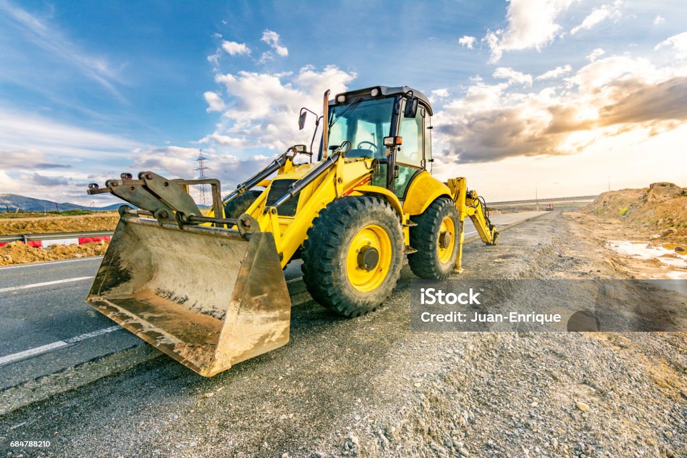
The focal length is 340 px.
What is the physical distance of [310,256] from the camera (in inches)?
113

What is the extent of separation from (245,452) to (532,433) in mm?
1576

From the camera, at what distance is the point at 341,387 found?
2195 mm

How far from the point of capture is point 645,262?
336 inches

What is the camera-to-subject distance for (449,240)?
512cm

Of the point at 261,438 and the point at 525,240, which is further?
the point at 525,240

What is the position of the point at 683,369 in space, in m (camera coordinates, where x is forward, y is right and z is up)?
(2.95, 2.99, -1.24)

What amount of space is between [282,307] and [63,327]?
7.89 ft

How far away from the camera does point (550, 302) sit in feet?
14.8

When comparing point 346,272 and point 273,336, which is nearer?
point 273,336

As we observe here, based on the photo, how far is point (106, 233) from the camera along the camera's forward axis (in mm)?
10789

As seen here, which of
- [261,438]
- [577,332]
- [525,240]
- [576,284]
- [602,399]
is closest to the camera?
[261,438]

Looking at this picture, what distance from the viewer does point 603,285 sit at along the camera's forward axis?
568 cm

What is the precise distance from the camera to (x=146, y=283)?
365 cm

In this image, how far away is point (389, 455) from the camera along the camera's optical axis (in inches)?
65.8

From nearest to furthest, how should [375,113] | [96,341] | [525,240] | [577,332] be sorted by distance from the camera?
[96,341] < [577,332] < [375,113] < [525,240]

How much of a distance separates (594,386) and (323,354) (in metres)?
1.99

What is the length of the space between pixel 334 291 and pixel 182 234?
1.51 meters

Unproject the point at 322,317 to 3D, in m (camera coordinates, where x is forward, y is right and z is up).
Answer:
(3.39, -0.21, -0.90)

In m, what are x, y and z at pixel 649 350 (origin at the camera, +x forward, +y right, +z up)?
(3.24, 2.95, -1.17)

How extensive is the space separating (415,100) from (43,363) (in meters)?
4.28

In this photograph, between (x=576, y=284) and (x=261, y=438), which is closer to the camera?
(x=261, y=438)

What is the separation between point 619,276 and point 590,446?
6127 mm
